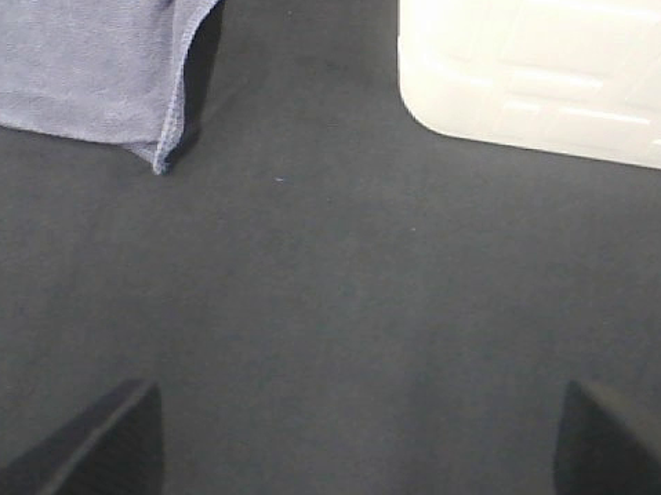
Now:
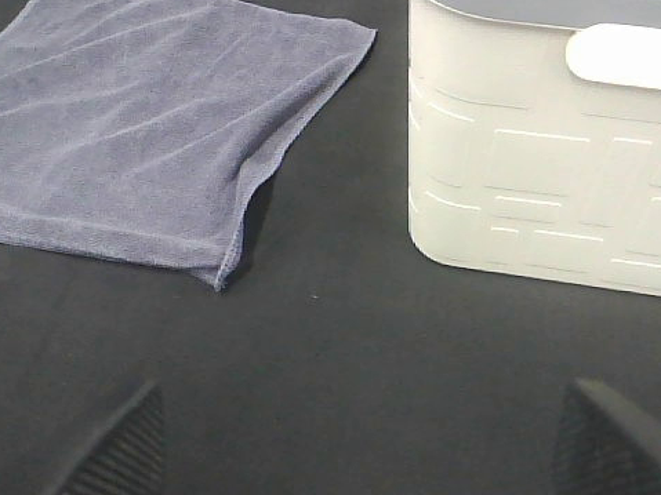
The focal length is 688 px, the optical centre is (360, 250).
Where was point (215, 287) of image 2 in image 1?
[155, 169]
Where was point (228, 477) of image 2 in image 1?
[186, 411]
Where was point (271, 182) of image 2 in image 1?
[219, 9]
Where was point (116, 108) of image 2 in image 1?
out of view
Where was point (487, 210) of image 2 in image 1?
[502, 85]
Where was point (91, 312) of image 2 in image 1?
[5, 202]
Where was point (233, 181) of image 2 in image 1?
[169, 9]
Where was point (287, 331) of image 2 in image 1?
[248, 227]
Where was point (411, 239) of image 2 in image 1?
[402, 99]
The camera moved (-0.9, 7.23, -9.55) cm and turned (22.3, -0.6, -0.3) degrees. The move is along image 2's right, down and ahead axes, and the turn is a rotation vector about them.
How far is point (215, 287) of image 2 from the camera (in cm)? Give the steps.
Same point in image 1: (155, 169)
Lens distortion: small
Without the rotation = (155, 169) rotated by (-22.3, 0.6, 0.3) degrees = (156, 441)
Parallax in y = 441 - 287 = 154 px
Pixels from centre = 441 - 250 = 191 px
Depth = (focal length * move down - pixels from centre * move ahead) / parallax = (688 * 7.23 - 191 * (-9.55)) / 154 = (4974.24 - (-1824.05)) / 154 = 6798.29 / 154 = 44.1 cm
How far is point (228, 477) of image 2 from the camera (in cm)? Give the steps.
Same point in image 1: (186, 411)
Lens distortion: small
Without the rotation = (186, 411) rotated by (-22.3, 0.6, 0.3) degrees = (159, 738)
Parallax in y = 738 - 477 = 261 px
Pixels from centre = 738 - 250 = 488 px
Depth = (focal length * move down - pixels from centre * move ahead) / parallax = (688 * 7.23 - 488 * (-9.55)) / 261 = (4974.24 - (-4660.4)) / 261 = 9634.64 / 261 = 36.9 cm
